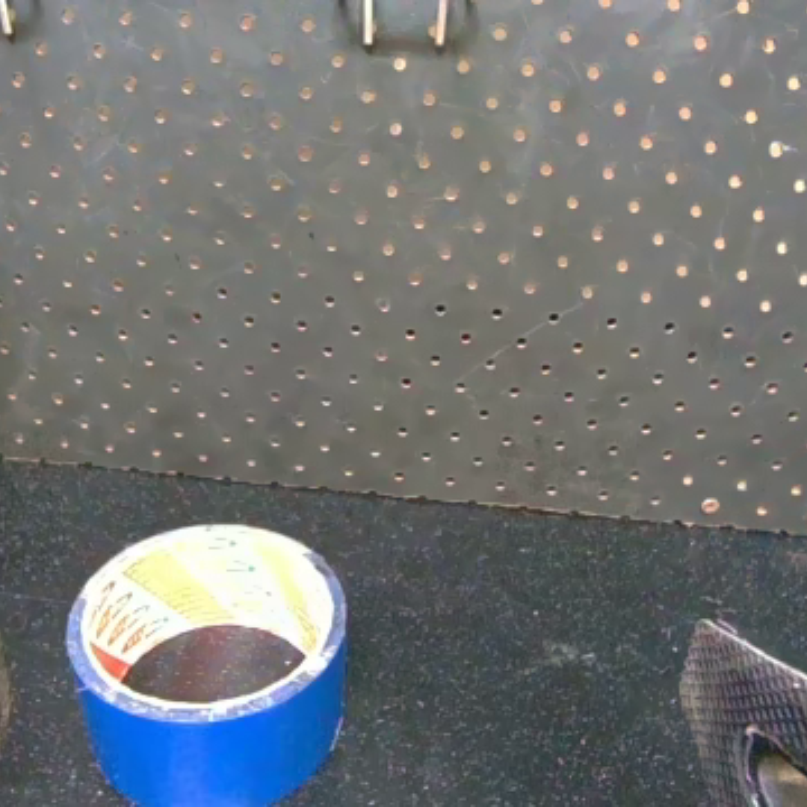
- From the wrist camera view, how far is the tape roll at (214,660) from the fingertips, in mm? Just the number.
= 199
